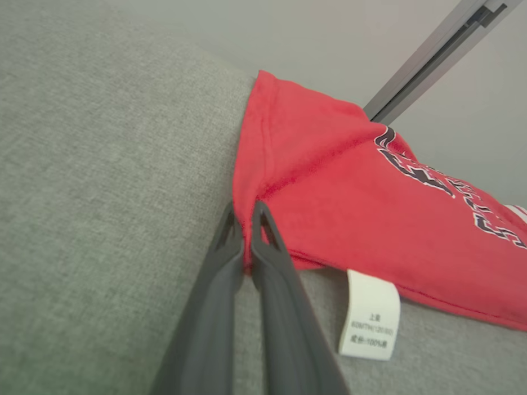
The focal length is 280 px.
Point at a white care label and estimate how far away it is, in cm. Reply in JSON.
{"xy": [370, 314], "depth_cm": 10.6}
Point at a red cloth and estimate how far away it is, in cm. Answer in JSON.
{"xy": [373, 210], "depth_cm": 16.7}
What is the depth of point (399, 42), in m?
0.450
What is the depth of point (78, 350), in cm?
7.6
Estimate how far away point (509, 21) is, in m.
0.391
